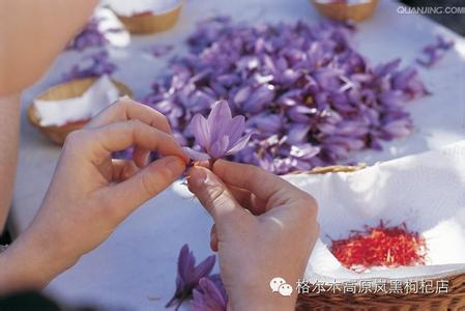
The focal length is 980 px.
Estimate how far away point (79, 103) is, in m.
1.03
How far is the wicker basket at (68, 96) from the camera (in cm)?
106.7
